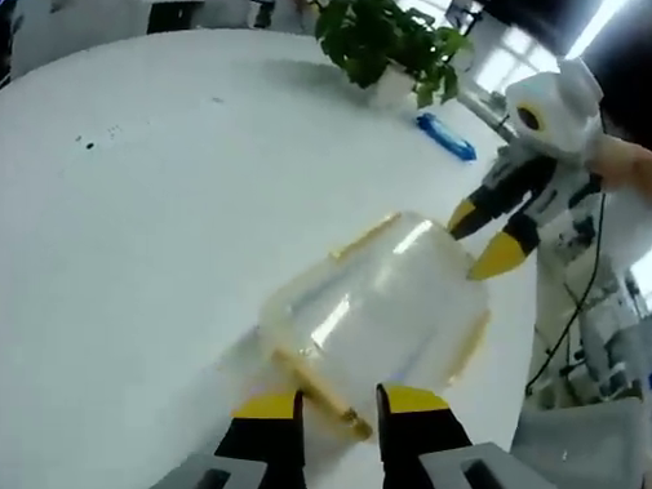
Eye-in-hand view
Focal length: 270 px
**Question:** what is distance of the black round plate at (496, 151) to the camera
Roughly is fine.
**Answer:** black round plate not visible

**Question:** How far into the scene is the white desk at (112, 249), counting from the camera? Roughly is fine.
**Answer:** around 0.18 metres

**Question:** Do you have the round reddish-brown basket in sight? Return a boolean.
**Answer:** false

